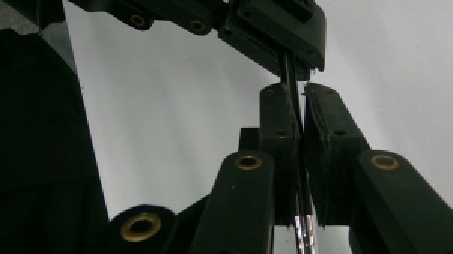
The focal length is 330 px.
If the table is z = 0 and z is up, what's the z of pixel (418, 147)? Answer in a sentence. Its height is 0.0 cm.
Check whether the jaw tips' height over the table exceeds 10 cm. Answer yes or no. No
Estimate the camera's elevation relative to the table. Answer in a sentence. It's 17.5 cm up.
